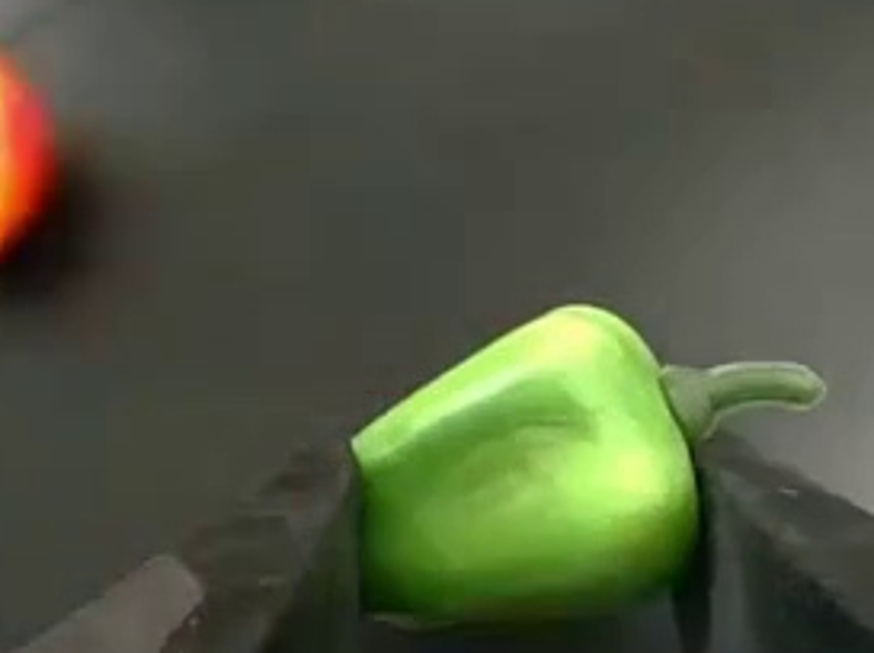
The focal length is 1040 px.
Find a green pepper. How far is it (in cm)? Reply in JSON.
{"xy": [507, 452], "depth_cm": 9.0}
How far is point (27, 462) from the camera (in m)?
0.153
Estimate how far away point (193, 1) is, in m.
0.167
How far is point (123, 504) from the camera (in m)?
0.149
